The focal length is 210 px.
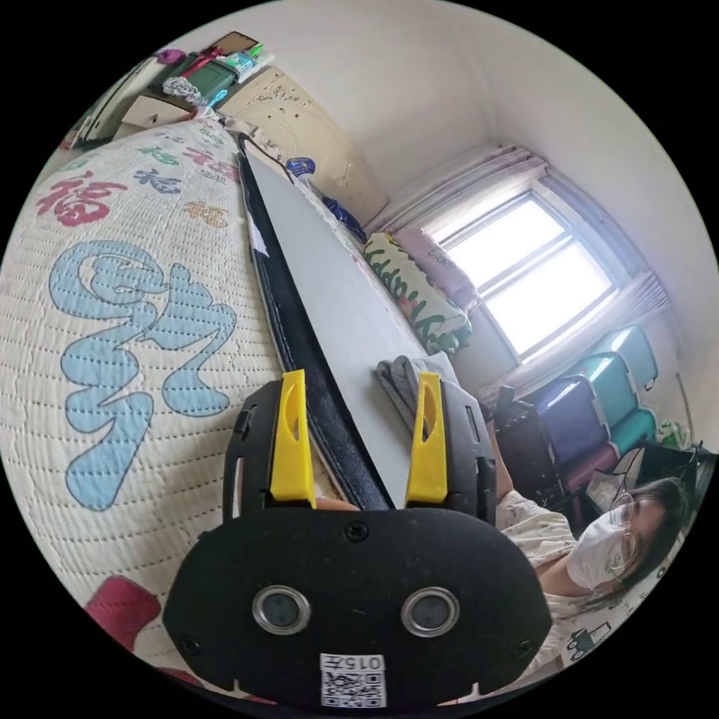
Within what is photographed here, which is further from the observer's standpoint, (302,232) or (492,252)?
(492,252)

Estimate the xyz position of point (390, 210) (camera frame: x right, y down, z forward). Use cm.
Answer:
(34.6, -198.7, 221.8)

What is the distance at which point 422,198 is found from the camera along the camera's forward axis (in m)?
1.958

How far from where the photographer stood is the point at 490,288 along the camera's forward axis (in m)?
1.919

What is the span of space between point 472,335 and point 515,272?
0.950 m

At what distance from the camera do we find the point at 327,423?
0.667 feet

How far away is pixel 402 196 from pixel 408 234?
113.5cm

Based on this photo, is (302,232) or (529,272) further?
(529,272)

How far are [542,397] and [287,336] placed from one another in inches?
67.37

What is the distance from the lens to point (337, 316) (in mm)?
353

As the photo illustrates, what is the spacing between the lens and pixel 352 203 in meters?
2.175

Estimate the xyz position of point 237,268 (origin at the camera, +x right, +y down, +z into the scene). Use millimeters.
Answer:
(-157, -122, 217)

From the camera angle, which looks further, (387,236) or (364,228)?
(364,228)

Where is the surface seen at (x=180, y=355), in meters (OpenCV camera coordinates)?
(-0.132, -0.008, 0.118)

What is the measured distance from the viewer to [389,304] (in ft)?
3.421

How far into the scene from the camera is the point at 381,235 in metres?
1.596

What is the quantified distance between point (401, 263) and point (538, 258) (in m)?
1.678

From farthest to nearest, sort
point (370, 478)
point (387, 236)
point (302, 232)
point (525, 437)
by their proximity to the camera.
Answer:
point (387, 236) > point (525, 437) > point (302, 232) > point (370, 478)

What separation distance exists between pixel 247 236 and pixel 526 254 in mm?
2668

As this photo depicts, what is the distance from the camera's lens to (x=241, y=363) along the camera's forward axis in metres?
0.166

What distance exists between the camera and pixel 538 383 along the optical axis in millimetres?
1294

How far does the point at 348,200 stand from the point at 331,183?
33.9cm

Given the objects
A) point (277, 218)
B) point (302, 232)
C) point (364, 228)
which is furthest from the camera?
point (364, 228)
